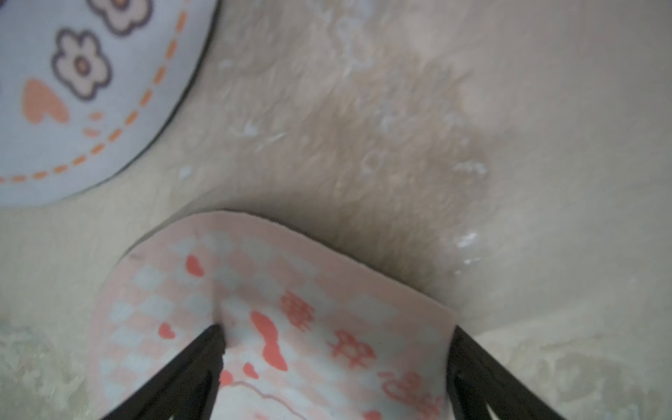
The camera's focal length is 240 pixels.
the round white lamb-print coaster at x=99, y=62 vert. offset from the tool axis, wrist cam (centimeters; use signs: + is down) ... -9
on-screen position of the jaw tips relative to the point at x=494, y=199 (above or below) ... below
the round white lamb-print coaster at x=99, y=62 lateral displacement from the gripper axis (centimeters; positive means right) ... -7
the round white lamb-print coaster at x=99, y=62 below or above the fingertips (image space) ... above
